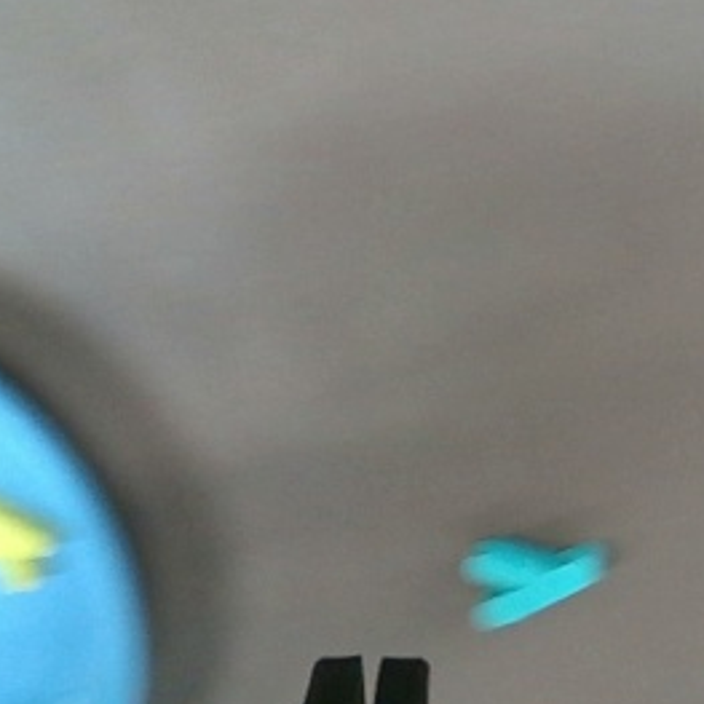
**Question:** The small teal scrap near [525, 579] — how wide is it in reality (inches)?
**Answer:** 0.8 in

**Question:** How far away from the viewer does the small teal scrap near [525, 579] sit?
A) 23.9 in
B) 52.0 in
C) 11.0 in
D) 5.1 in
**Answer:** C) 11.0 in

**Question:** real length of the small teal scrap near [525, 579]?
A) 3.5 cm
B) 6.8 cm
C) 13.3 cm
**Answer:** A) 3.5 cm

